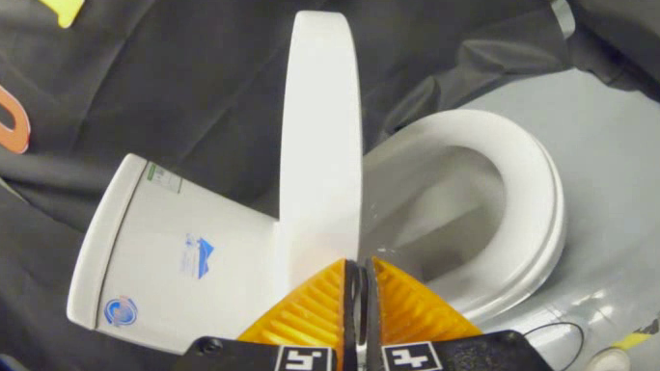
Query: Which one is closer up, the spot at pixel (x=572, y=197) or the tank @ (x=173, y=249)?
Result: tank @ (x=173, y=249)
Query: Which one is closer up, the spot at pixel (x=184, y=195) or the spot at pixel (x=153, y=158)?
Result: spot at pixel (x=184, y=195)
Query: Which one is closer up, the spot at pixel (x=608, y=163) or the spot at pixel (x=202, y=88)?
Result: spot at pixel (x=608, y=163)
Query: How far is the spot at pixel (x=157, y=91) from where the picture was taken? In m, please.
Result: 0.796
